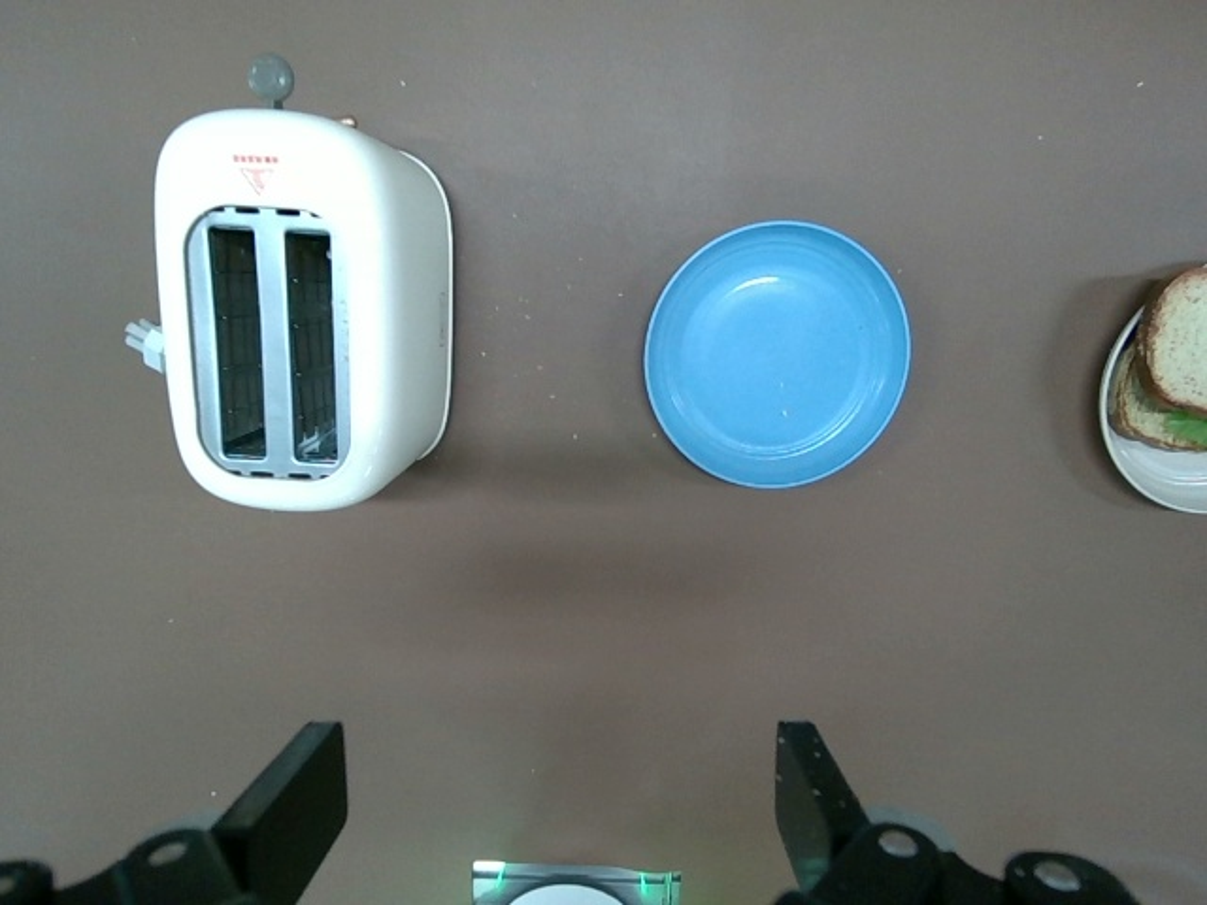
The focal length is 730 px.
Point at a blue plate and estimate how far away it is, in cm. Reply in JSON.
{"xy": [777, 340], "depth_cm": 56.0}
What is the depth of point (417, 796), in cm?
66.6
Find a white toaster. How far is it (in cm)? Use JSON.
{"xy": [304, 234], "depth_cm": 40.3}
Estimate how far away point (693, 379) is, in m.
0.57
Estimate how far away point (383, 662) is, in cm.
63.2
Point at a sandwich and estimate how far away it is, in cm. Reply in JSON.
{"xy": [1158, 381], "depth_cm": 52.4}
